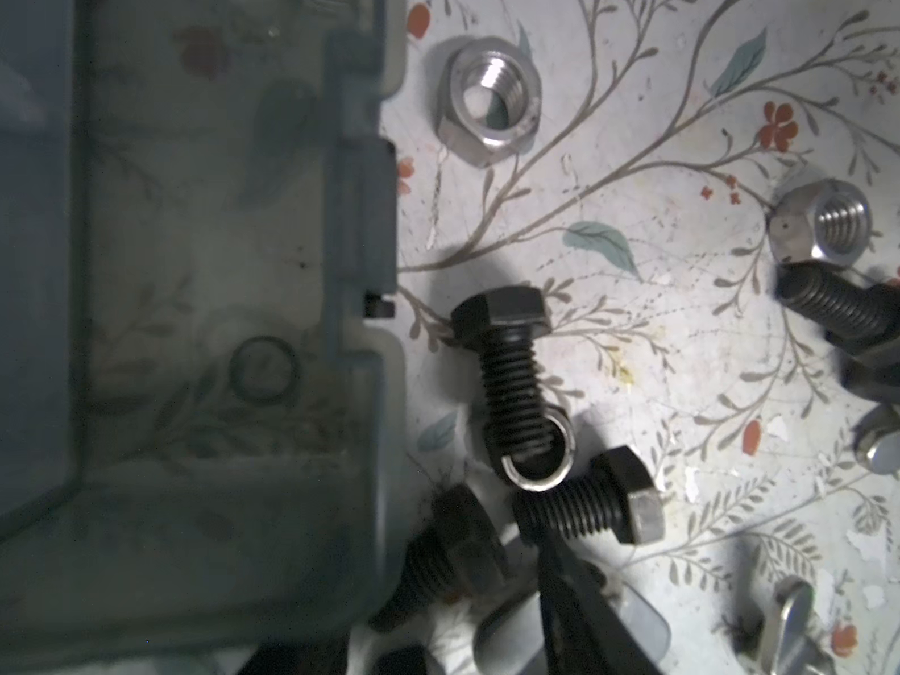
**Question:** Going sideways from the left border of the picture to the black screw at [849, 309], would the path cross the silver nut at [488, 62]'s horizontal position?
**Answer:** yes

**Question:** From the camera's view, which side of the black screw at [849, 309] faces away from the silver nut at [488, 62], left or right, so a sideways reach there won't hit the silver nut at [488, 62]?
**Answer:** right

